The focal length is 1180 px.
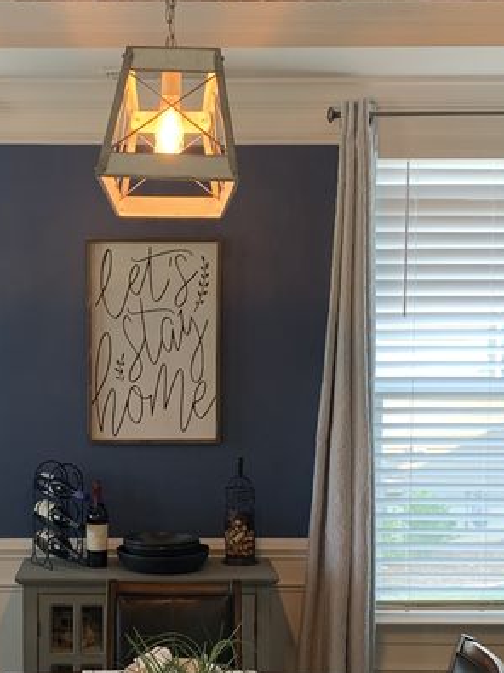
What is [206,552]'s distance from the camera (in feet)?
13.4

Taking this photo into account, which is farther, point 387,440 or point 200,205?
point 387,440

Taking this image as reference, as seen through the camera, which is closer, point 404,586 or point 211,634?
point 211,634

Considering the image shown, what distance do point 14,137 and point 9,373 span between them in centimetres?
86

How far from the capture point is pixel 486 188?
4.53 metres

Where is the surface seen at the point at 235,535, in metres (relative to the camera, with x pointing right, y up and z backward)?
(-0.06, -0.71, -4.15)

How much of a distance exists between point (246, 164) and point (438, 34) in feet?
2.65

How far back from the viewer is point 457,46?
400 cm

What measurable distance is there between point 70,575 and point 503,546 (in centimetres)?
169

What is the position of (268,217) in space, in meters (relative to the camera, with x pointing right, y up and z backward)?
(0.05, 0.43, -4.41)

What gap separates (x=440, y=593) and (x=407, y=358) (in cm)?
90

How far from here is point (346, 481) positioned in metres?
4.23

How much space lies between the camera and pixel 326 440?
4240mm

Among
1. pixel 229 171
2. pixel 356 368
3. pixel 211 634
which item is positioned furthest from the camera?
pixel 356 368

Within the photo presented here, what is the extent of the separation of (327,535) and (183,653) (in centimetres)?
97

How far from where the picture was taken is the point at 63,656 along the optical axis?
3.86m

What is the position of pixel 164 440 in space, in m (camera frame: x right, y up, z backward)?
(-0.32, -0.39, -4.33)

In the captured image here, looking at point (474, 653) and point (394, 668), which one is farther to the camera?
point (394, 668)

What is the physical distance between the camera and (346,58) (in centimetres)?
411

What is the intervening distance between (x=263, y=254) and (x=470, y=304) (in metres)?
0.80

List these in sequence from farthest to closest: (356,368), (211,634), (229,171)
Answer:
1. (356,368)
2. (211,634)
3. (229,171)

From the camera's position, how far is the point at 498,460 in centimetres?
452

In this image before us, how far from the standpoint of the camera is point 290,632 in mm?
4249
